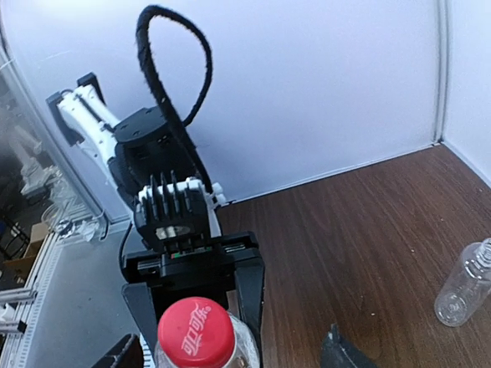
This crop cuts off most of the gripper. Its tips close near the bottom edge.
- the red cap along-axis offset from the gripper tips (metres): 0.006
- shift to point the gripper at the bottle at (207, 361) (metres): 0.009 to the left, 0.003 down
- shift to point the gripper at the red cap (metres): 0.013 to the left, 0.003 up
